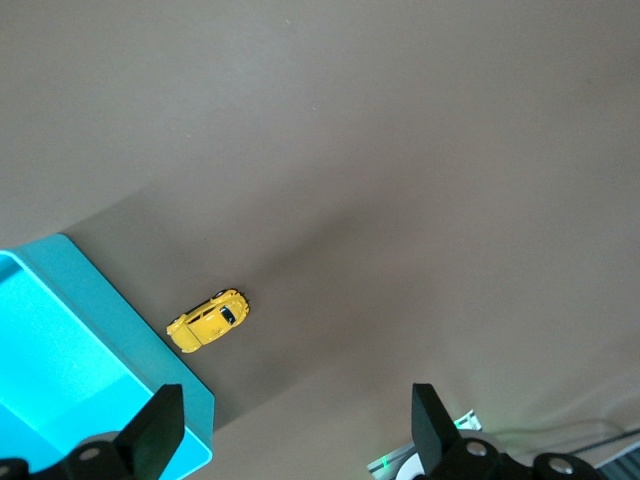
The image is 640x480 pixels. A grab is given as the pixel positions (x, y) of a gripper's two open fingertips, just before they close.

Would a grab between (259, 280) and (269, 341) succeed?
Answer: No

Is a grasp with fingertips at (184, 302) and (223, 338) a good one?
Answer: Yes

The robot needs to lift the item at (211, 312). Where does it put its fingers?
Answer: [[190, 294], [229, 338]]

